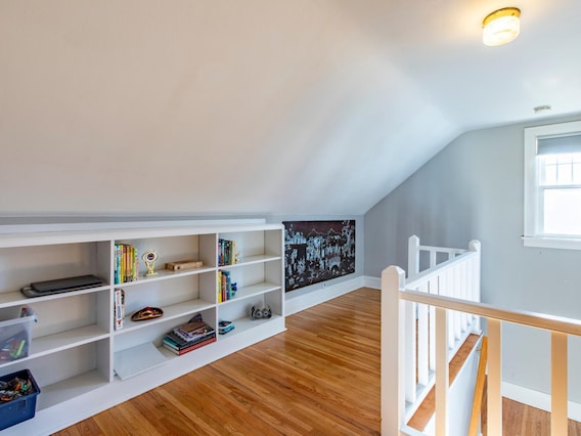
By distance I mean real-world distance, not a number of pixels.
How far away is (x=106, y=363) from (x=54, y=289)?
63 cm

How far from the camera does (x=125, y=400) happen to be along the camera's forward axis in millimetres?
2102

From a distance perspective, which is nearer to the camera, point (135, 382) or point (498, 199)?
point (135, 382)

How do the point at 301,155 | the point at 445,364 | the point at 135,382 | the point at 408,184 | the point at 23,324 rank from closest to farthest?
the point at 445,364
the point at 23,324
the point at 135,382
the point at 301,155
the point at 408,184

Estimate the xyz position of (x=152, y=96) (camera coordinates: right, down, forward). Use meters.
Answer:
(-0.73, -0.65, 1.66)

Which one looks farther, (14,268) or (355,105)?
(355,105)

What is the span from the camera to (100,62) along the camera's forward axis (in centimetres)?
141

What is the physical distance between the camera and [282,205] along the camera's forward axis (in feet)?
11.1

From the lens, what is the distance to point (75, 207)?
2.07 m

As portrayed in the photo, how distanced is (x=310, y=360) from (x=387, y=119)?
7.56ft

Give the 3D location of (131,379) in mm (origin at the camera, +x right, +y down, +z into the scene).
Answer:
(-1086, 1104, 2130)

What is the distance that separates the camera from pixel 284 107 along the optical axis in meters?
2.15

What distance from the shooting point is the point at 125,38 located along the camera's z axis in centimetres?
137

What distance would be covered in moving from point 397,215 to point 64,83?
13.6 ft

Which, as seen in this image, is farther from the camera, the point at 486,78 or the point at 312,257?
the point at 312,257

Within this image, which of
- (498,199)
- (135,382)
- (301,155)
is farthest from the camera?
(498,199)

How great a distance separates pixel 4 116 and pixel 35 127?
12cm

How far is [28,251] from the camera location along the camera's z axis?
199cm

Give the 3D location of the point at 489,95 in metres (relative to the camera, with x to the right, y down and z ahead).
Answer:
(1.80, -1.10, 2.67)

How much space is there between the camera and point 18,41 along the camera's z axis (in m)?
1.24

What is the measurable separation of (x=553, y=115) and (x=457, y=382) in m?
2.96

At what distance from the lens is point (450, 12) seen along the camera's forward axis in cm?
159

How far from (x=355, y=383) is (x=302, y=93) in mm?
2132
